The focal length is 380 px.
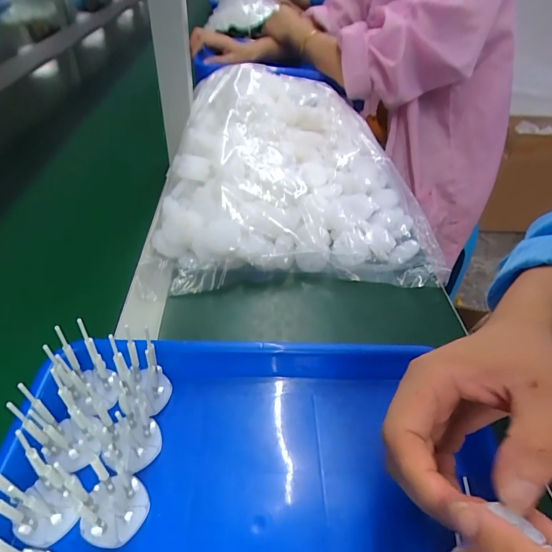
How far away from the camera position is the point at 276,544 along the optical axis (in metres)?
0.241

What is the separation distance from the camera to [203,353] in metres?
0.306

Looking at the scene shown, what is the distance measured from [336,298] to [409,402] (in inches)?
7.77

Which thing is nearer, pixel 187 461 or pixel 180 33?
pixel 187 461

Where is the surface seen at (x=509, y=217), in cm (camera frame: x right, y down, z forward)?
(105.5, -26.6, 170.9)

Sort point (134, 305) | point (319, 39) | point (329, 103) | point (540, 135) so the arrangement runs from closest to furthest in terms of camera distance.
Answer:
1. point (134, 305)
2. point (329, 103)
3. point (319, 39)
4. point (540, 135)

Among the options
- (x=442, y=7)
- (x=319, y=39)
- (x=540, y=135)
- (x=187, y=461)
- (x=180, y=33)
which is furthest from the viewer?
(x=540, y=135)

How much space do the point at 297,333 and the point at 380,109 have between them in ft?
2.886

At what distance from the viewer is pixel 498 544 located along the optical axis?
14.5 cm

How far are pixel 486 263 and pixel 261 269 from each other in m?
1.561

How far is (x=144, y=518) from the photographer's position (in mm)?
233

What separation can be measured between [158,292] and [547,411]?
32.4 centimetres

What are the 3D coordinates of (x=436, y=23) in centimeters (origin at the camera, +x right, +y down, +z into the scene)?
(27.4, -43.0, 64.4)

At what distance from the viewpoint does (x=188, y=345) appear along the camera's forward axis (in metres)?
0.309

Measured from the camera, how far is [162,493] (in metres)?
0.249

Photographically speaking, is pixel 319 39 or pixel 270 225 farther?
pixel 319 39

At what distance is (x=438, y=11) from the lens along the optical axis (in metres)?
0.642

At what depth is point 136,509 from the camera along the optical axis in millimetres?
234

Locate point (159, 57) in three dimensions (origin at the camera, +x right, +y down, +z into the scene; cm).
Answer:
(-14.2, -26.6, 46.0)

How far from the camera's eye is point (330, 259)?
0.409 metres

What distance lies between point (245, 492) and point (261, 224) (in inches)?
9.82

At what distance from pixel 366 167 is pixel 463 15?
1.179 feet

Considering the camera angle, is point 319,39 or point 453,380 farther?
point 319,39
